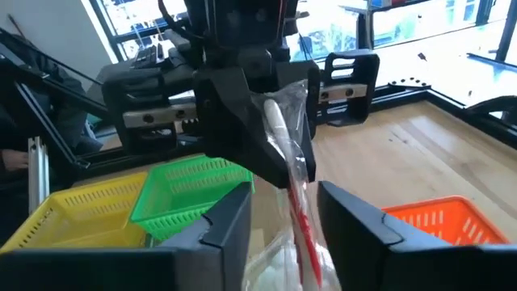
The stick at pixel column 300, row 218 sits 1.4 cm from the gripper's fingertips.
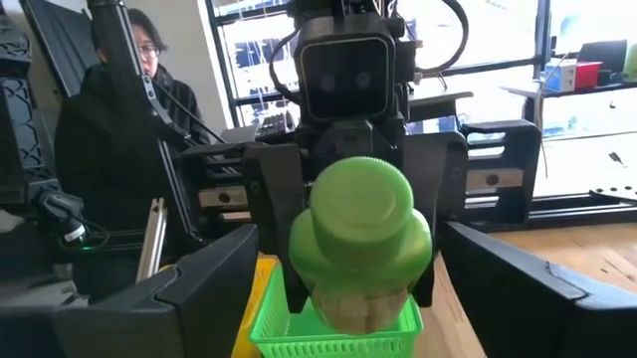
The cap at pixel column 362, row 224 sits 4.4 cm from the gripper's fingertips.
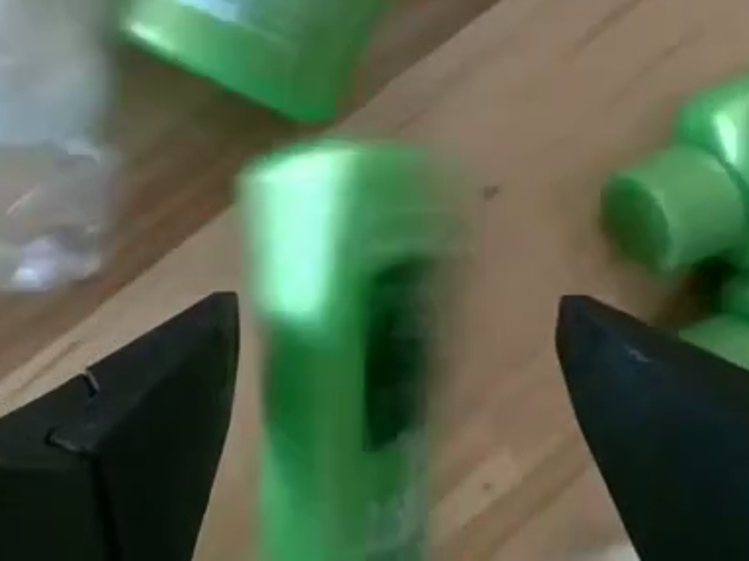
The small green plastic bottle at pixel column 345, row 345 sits 1.5 cm from the gripper's fingertips.
